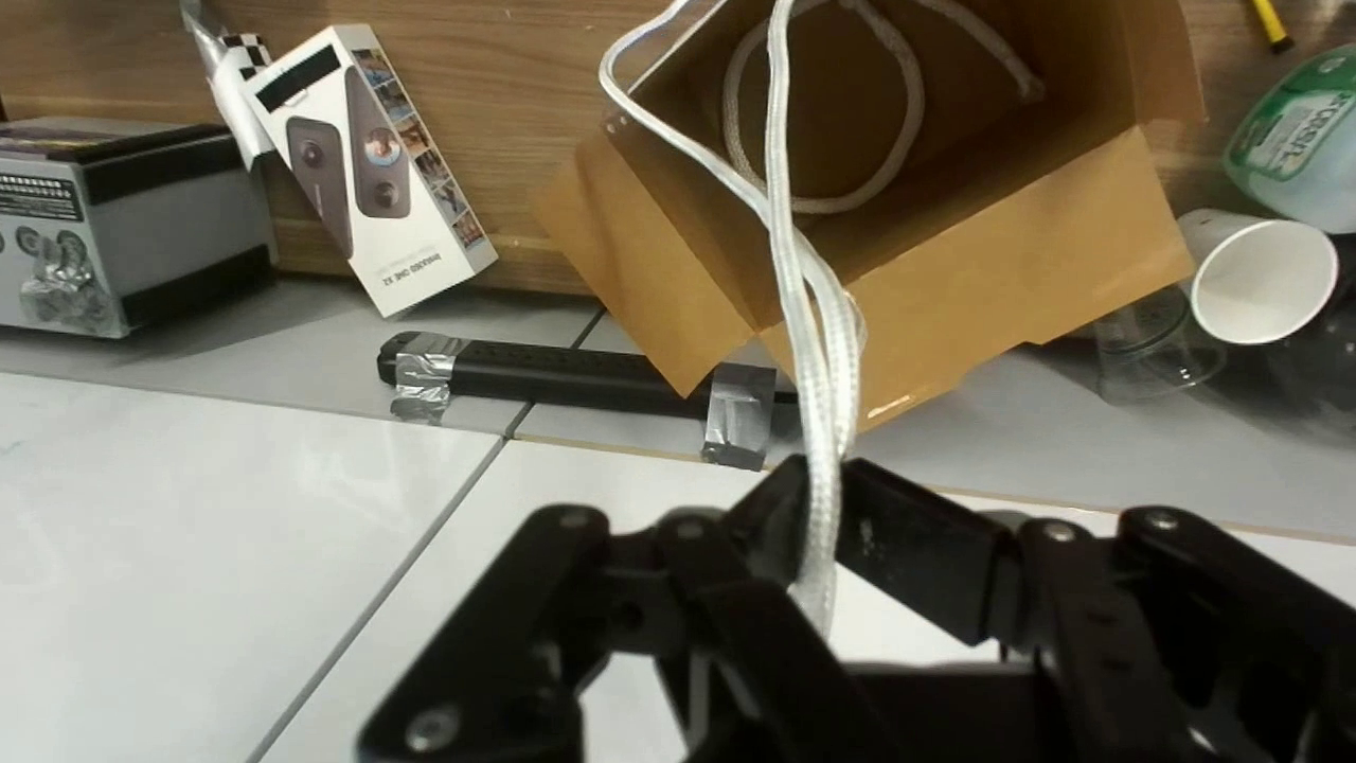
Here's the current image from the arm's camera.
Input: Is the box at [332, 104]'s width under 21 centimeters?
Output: yes
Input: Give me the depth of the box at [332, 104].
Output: Maybe 0.659 meters.
